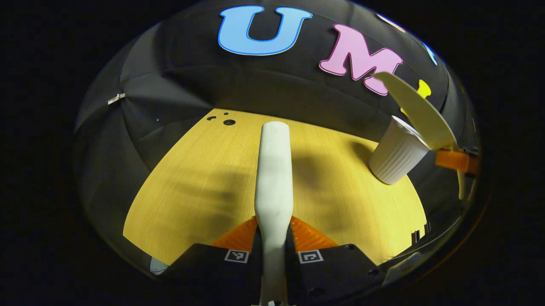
> Between the plain light-wood worktop at (204, 178) and the small broom at (274, 170), what's the distance? Reply in plain English.
The plain light-wood worktop at (204, 178) and the small broom at (274, 170) are 235 millimetres apart.
> Where along the depth axis is the plain light-wood worktop at (204, 178), counting from the camera? Reply in plain English.
From the lens, the plain light-wood worktop at (204, 178) is about 289 millimetres away.
> Do you think the point at (357, 192) or the small broom at (274, 170) is closer to the camera? Reply in plain English.
Of the small broom at (274, 170) and the point at (357, 192), the one nearer the lens is the small broom at (274, 170).
> How far away does the point at (380, 146) sit from the point where this was shot? Reply in plain English.
The camera is separated from the point at (380, 146) by 397 millimetres.
> Please estimate how far the point at (331, 248) lies from the point at (364, 140). Reply in plain English.
The distance from the point at (331, 248) to the point at (364, 140) is 727 millimetres.
